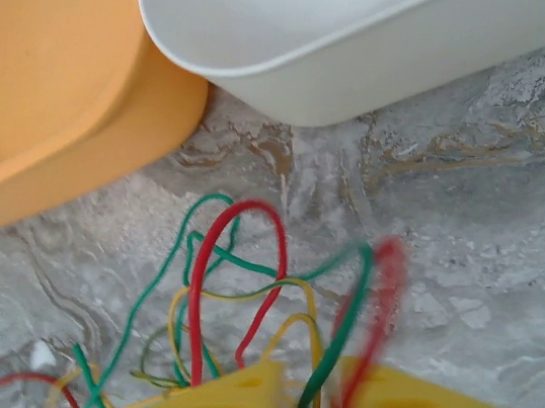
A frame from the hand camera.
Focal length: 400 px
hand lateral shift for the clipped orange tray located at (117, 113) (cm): left: 8
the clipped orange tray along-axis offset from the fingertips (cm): 10
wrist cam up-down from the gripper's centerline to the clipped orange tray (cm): up: 5
